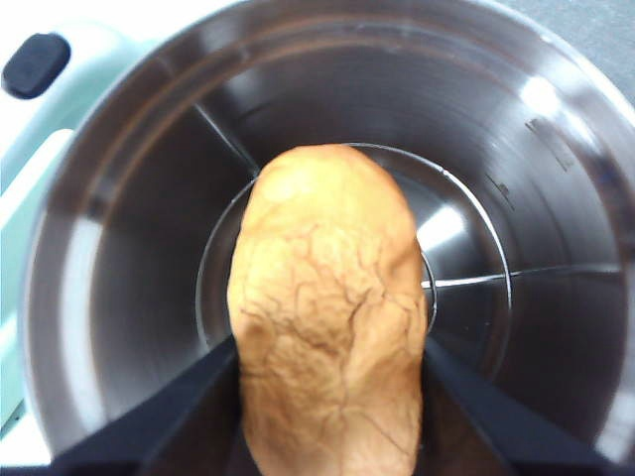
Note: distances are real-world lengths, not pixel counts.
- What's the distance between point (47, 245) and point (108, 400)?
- 4.4 cm.
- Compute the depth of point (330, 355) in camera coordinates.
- 8.8 cm.
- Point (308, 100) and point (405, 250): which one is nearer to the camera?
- Point (405, 250).
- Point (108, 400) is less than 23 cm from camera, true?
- Yes.
